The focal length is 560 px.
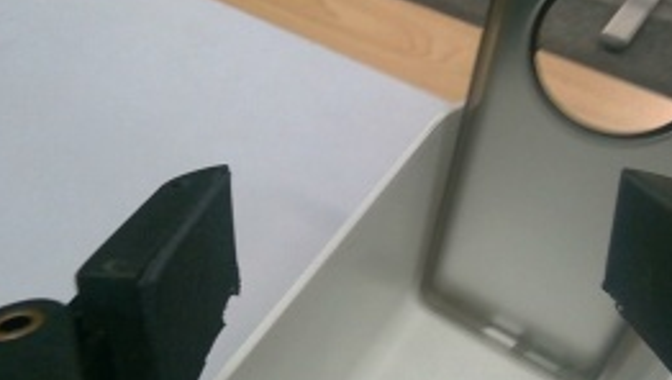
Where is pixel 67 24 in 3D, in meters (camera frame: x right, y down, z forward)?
(-0.195, -0.121, 0.416)

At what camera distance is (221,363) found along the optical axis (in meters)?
0.25

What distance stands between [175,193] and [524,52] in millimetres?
123

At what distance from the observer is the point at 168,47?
38.9 cm

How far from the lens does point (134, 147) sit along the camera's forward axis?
0.33 m

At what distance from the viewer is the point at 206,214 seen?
0.292 ft

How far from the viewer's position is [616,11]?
1.40 meters

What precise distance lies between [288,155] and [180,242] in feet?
0.79

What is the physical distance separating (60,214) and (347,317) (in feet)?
0.62

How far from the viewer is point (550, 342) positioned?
0.22 meters

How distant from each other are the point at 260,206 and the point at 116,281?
0.23 meters

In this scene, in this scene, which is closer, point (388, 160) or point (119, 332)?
point (119, 332)

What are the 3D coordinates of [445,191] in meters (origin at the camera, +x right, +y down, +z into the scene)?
(0.043, 0.000, 0.218)

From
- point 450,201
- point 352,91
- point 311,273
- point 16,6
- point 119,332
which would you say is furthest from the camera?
point 16,6

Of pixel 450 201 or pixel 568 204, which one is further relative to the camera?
pixel 450 201

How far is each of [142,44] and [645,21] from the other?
137.4 cm

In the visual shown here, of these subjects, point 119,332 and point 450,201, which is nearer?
point 119,332

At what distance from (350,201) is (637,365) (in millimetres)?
152

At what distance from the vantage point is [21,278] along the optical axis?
284mm

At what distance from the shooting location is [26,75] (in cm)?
38.2

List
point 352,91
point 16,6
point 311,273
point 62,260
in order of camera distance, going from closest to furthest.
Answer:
point 311,273, point 62,260, point 352,91, point 16,6

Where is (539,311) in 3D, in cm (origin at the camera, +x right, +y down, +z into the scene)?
(8.1, 4.9, 21.9)

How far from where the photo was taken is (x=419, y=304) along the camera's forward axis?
0.811ft
